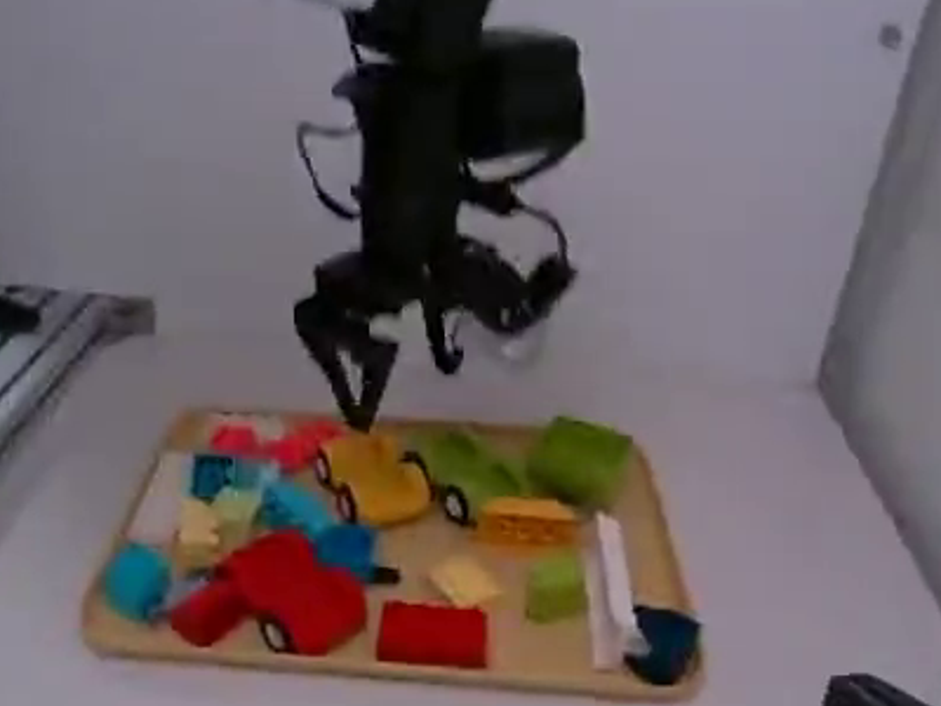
Suppose the white strip at x=617, y=591 gets flicked horizontally so it leaves the picture as soon as possible. Does it go right or left?
=> Right
After turning the image 90 degrees clockwise, is the white strip at x=617, y=591 below or above the red brick at x=434, y=634?
=> Below
From the camera's viewpoint, on which side of the green block at x=579, y=462 is the red vehicle at x=295, y=591 not located: right or left?
=> Right
From the viewpoint of someone facing the lens, which side is the red vehicle at x=295, y=591 on when compared to the green block at x=579, y=462, right or left?
=> Right
